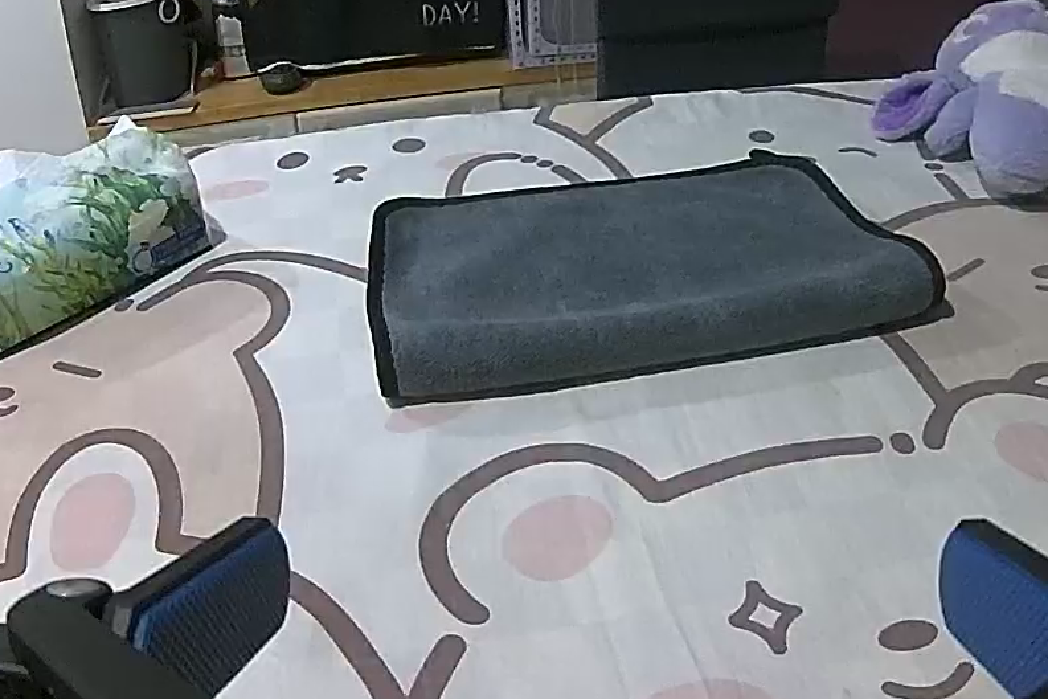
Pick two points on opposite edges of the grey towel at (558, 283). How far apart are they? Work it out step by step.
Real size ≈ 30.1 cm
Edge pixels: (367, 309), (910, 237)
Size in pixels = sqrt((910 - 367)^2 + (309 - 237)^2) = 548 px
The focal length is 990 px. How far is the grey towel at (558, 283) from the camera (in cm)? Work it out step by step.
Distance from the camera = focal length * real size / size in pixels = 990 * 30.1 / 548 = 54.4 cm
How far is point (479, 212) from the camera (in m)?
0.601
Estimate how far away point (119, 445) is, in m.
0.437
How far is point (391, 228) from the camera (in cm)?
58.1
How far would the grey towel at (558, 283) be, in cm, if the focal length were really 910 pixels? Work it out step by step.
Distance from the camera = focal length * real size / size in pixels = 910 * 30.1 / 548 = 50.0 cm
